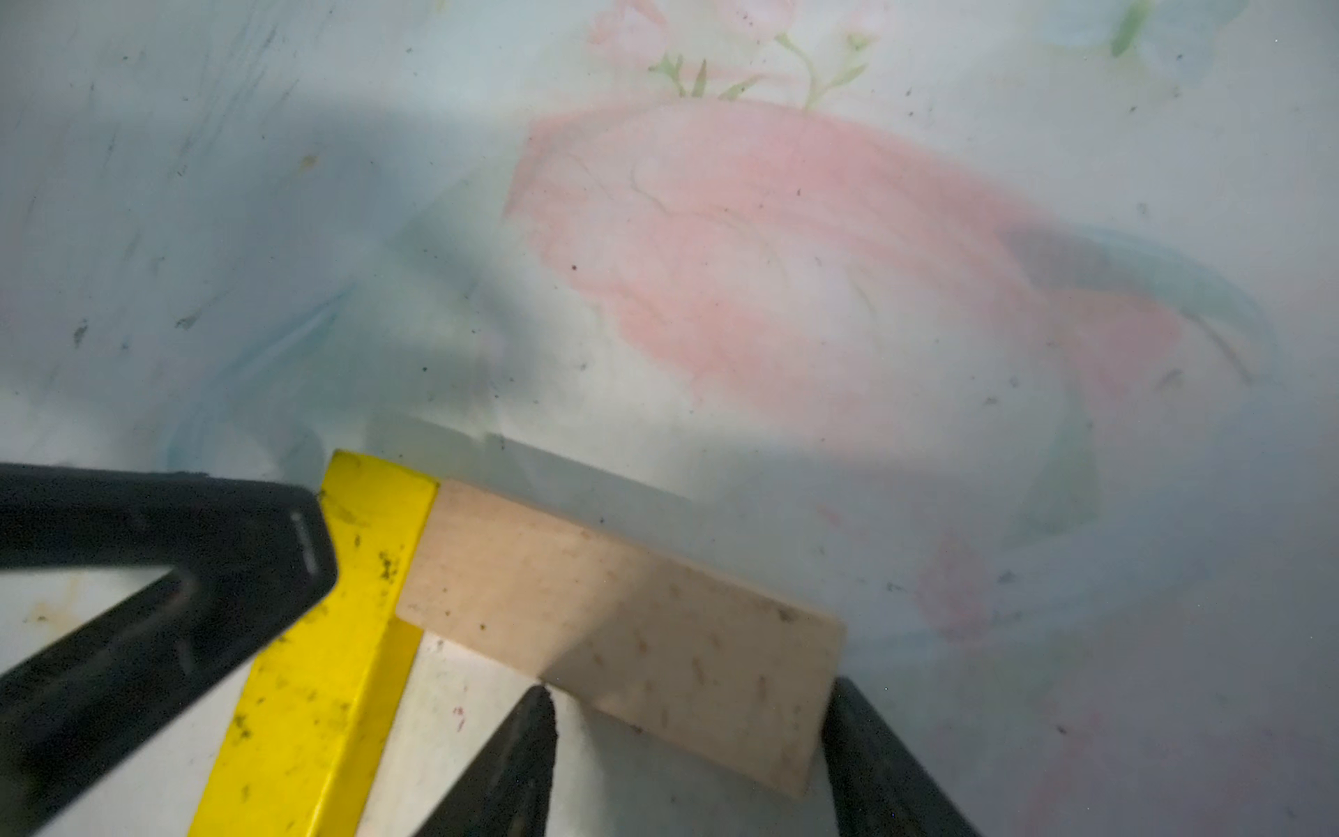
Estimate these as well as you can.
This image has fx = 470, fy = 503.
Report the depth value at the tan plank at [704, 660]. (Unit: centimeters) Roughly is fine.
About 9 cm

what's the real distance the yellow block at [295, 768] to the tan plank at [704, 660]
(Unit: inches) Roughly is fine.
About 4 in

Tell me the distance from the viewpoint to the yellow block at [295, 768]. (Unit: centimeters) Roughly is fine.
About 10 cm

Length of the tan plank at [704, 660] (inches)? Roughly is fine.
About 3 in

